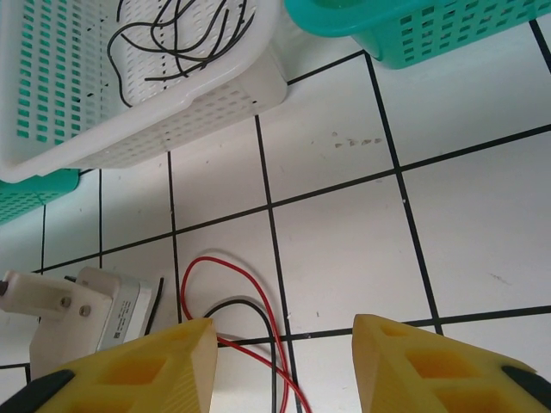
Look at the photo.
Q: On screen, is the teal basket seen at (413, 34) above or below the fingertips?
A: above
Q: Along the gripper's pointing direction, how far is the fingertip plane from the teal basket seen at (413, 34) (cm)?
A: roughly 15 centimeters
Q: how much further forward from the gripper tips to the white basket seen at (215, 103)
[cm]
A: roughly 18 centimeters
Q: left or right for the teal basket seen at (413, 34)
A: right
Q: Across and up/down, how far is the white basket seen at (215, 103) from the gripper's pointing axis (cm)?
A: 4 centimeters to the left and 3 centimeters up
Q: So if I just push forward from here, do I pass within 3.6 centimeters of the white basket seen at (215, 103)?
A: no
